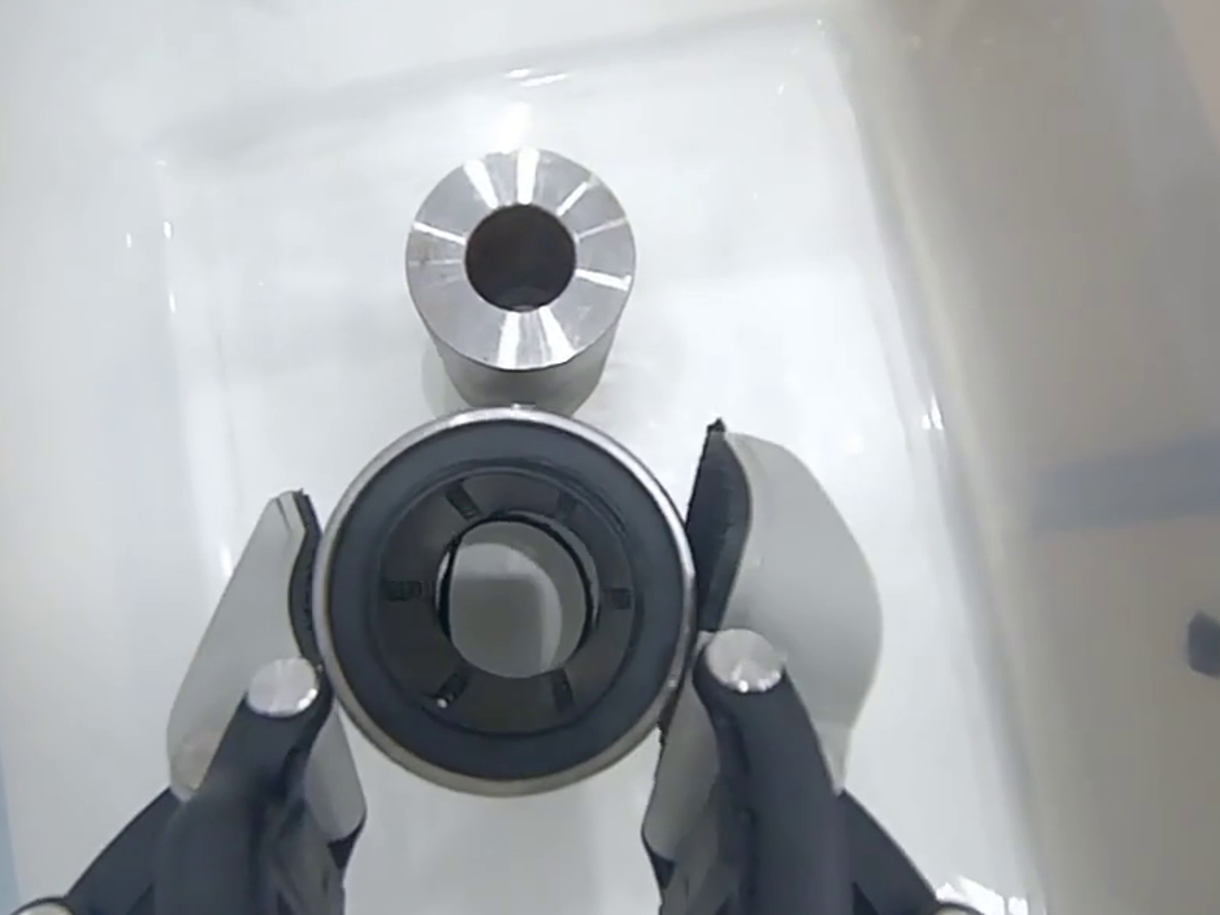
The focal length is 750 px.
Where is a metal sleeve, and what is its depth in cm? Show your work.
Position in the image: (522, 356)
Opposite edges: (405, 264), (632, 287)
Apparent span = sqrt((632 - 405)^2 + (287 - 264)^2) = 228 px
Real span: about 3.7 cm
Depth = focal length * real span / apparent span = 750 * 3.7 / 228 = 12.2 cm
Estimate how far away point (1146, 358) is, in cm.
11.2
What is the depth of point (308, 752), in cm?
8.1
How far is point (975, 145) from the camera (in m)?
0.142
